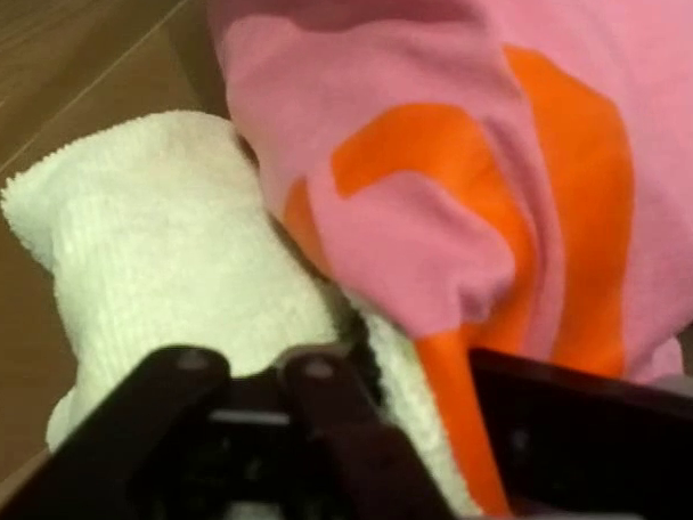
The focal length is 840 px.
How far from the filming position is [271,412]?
116 mm

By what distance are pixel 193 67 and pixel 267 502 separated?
1.050ft

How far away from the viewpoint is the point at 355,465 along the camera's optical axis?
99 mm

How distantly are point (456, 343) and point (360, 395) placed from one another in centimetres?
2.1

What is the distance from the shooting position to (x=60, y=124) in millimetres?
409

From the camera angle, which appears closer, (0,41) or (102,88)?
(102,88)

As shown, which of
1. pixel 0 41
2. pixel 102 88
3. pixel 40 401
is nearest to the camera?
pixel 102 88

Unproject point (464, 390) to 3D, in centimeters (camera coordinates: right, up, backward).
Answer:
(1.7, -1.9, -12.8)

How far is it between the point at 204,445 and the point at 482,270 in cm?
5.4

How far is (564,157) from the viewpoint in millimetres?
149

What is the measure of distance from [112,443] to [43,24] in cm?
59.7

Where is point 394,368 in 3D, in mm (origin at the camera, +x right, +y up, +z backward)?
(7, -16, -129)

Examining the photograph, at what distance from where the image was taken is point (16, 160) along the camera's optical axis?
410mm

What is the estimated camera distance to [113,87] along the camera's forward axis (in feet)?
1.331

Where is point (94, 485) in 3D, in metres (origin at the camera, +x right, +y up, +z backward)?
(-0.030, -0.027, -0.098)

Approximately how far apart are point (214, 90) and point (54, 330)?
0.166 metres

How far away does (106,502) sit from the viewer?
9.5 centimetres

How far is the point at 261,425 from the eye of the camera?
0.114 metres

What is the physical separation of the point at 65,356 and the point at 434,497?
0.414 metres

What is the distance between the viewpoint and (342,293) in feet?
0.511

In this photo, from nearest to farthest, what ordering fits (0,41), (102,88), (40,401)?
1. (102,88)
2. (40,401)
3. (0,41)
